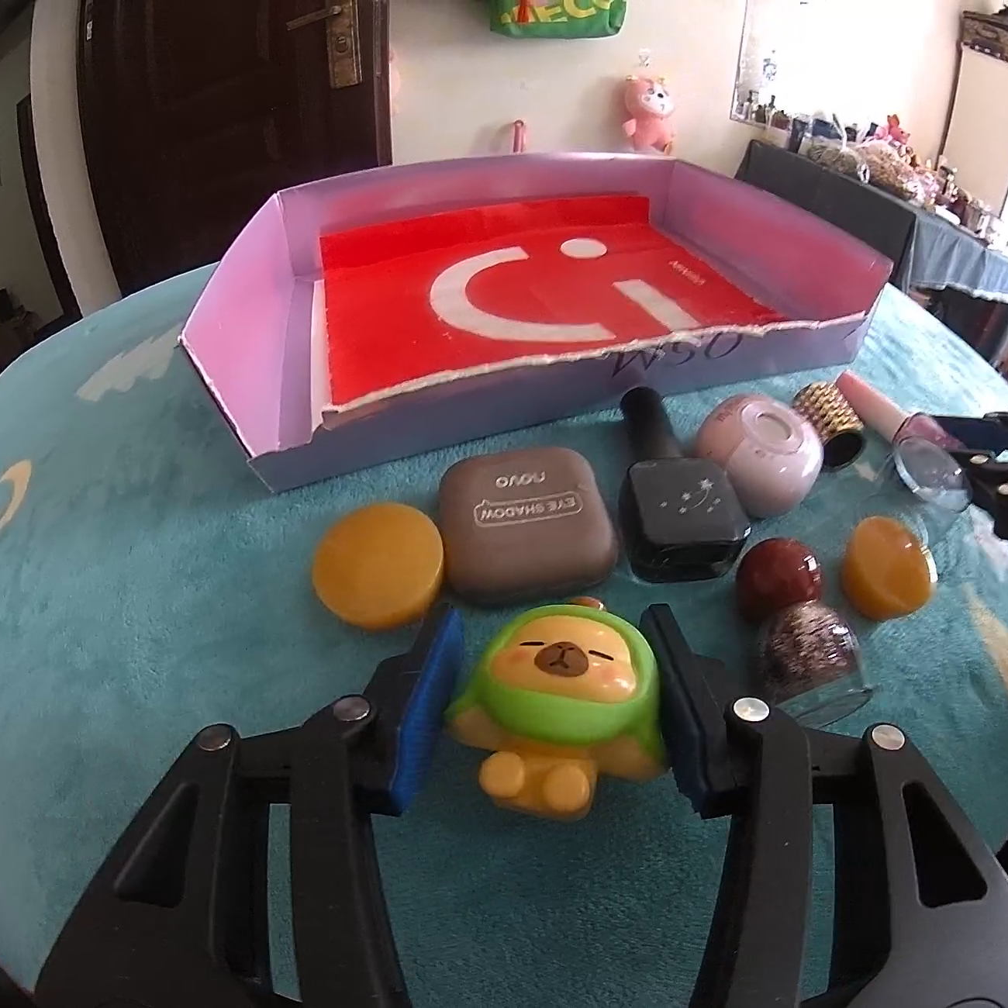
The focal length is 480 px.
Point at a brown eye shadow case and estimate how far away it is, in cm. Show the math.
Position in the image: (529, 524)
Opposite edges: (442, 537), (607, 511)
Size in the image = √((607 - 442)² + (537 - 511)²) = 167 px
Physical size ≈ 4.6 cm
Depth = focal length × physical size / size in the image = 480 × 4.6 / 167 = 13.2 cm
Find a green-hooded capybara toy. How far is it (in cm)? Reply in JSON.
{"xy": [564, 695], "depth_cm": 8.0}
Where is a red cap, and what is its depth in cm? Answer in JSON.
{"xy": [778, 577], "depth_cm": 11.5}
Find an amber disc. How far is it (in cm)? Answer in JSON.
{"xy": [378, 563], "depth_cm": 12.0}
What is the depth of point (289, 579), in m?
0.131
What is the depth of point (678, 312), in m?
0.247
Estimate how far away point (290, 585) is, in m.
0.130
